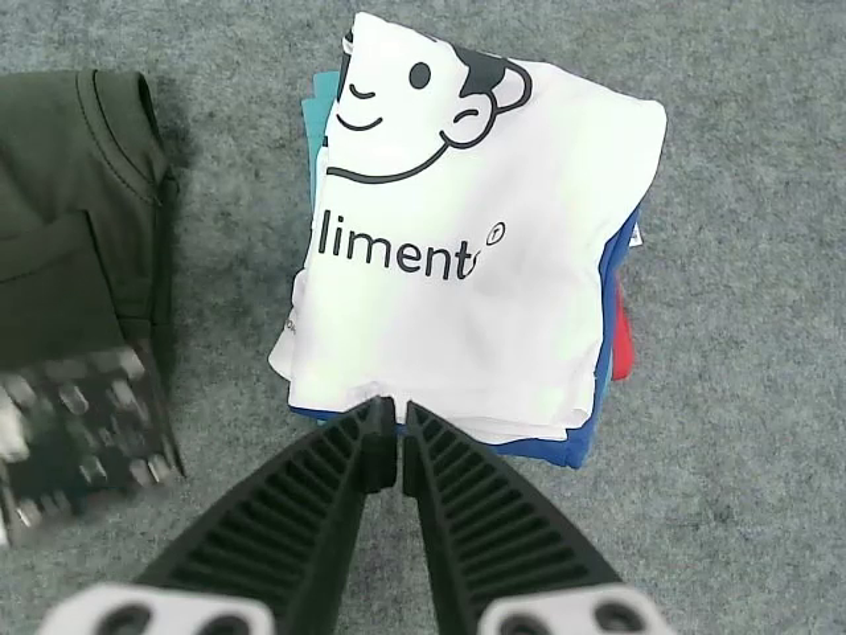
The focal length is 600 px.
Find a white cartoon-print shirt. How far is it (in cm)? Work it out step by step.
Pixel: (463, 240)
Edge pixels: (312, 210), (619, 269)
Size in pixels = √((619 − 312)² + (269 − 210)²) = 313 px
Physical size ≈ 13.7 cm
Depth = focal length × physical size ÷ size in pixels = 600 × 13.7 ÷ 313 = 26.3 cm
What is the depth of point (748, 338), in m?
0.360
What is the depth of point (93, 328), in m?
0.268
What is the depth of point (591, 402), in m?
0.250
